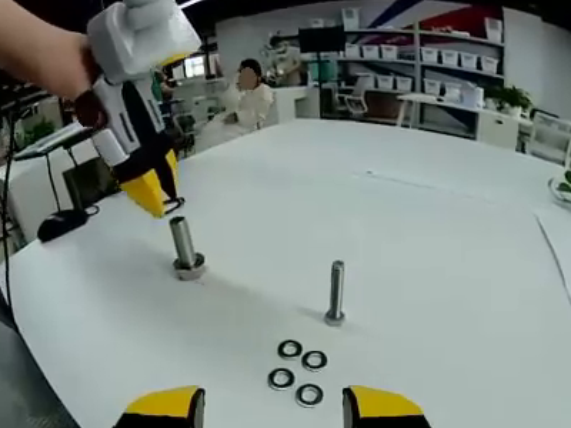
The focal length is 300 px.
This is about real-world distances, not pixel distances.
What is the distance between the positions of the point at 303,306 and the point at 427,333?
0.380ft

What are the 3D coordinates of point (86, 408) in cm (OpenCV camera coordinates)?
(-15.6, 14.8, 16.1)

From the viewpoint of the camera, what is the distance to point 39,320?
0.830 ft

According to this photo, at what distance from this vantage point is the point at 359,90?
4413 mm

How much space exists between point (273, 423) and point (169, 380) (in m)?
0.09

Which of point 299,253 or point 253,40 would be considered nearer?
point 299,253

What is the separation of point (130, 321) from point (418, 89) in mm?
5025

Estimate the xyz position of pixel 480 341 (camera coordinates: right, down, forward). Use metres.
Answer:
(0.172, 0.102, 0.204)

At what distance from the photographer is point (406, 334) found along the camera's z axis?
0.22 meters

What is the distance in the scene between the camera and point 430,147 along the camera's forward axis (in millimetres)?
782

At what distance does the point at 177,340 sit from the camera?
0.766 ft

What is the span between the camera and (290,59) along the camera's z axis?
13.896 feet

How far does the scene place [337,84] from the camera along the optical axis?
4371 millimetres

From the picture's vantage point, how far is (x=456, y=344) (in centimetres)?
20.6

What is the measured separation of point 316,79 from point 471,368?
14.204 feet

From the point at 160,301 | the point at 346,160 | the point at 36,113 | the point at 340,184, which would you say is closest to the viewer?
the point at 160,301

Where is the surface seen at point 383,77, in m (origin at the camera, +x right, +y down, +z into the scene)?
(1.588, -2.242, 4.370)

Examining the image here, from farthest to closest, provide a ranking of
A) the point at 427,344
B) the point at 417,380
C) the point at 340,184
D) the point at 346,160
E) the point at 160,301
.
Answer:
the point at 346,160 > the point at 340,184 > the point at 160,301 > the point at 427,344 > the point at 417,380

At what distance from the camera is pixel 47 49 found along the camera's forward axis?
16.4cm

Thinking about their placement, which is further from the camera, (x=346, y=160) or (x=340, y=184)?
(x=346, y=160)

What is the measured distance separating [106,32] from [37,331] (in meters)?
0.32

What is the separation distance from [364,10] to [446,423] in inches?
222.54

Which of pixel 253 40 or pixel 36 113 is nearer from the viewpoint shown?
pixel 36 113
